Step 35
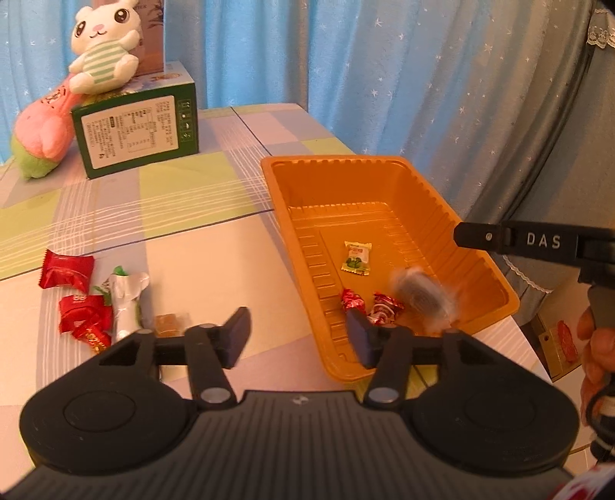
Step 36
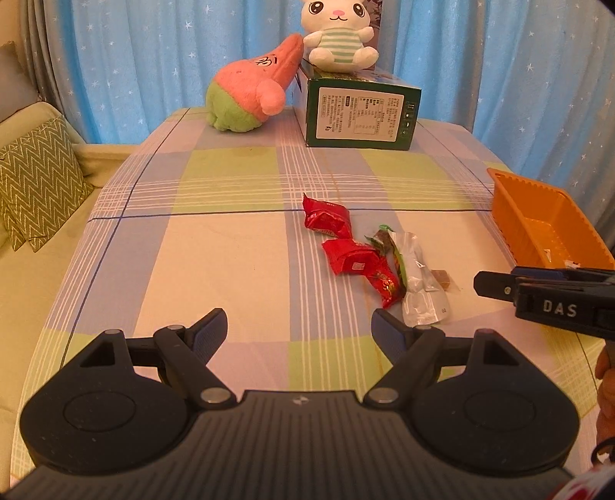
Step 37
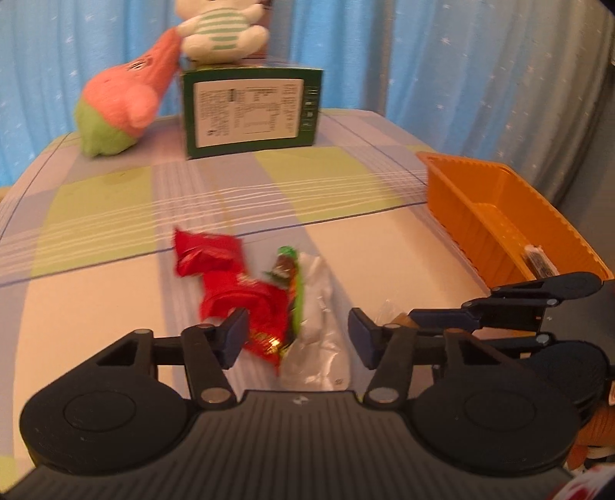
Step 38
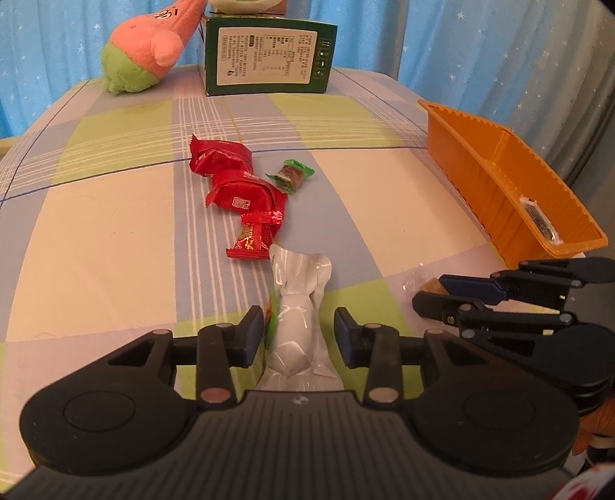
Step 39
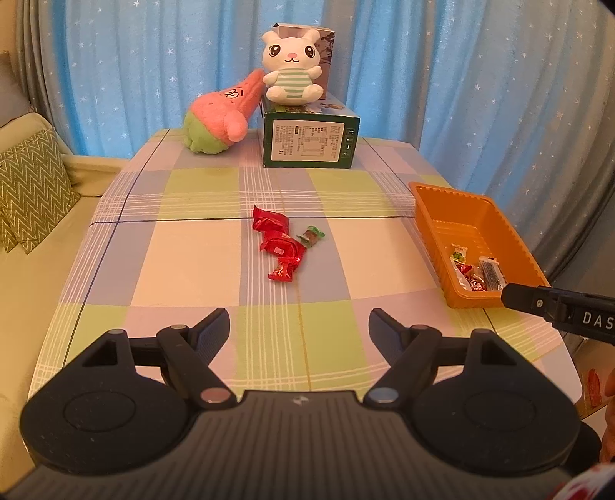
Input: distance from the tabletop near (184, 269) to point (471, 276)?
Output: Approximately 44.2 cm.
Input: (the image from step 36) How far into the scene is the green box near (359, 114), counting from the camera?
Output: Approximately 44.8 cm.
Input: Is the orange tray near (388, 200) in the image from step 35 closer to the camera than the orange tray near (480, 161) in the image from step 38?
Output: No.
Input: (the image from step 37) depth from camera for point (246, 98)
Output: Approximately 34.9 cm.
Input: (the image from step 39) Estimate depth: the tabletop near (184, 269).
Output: Approximately 37.9 cm.
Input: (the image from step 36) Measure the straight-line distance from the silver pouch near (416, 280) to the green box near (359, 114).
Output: Approximately 31.7 cm.
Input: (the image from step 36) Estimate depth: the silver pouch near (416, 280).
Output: Approximately 26.2 cm.
